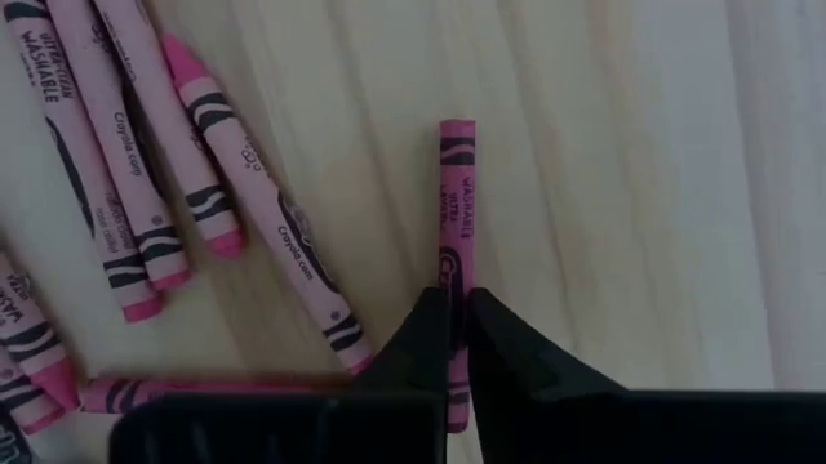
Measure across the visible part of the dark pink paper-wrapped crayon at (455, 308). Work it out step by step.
True span ≈ 7.2 cm
Opposite edges: (454, 432), (458, 120)
Span in the image = √((458 - 454)² + (432 - 120)²) = 312 px
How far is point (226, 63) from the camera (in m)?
0.09
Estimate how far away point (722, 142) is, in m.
0.10
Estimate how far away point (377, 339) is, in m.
0.10
